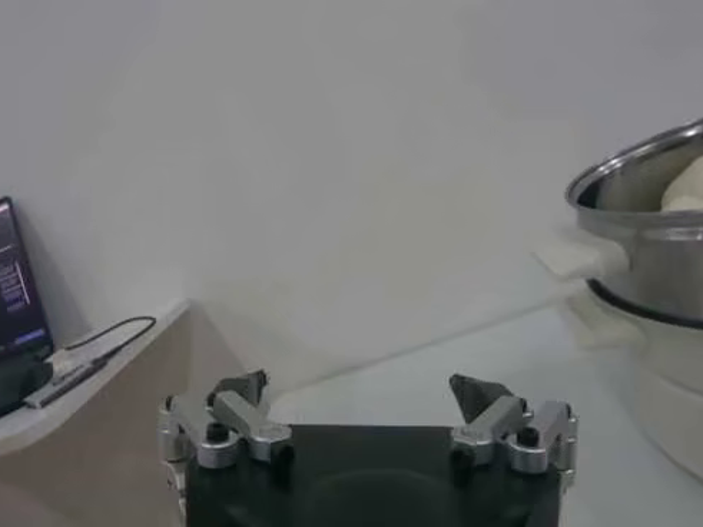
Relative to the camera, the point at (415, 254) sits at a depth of 0.685 meters.
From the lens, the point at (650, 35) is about 0.591 meters away.
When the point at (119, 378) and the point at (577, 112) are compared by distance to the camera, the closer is the point at (577, 112).
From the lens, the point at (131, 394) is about 0.774 meters away.
